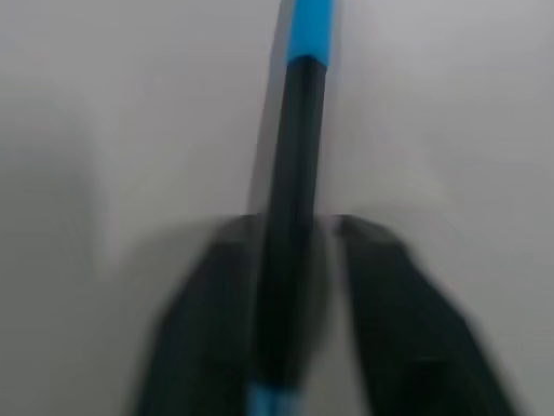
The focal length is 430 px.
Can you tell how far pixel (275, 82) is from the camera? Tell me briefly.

Estimated at 4.6 in.

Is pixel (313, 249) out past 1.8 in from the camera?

Yes.

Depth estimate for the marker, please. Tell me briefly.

Close to 3.8 in.

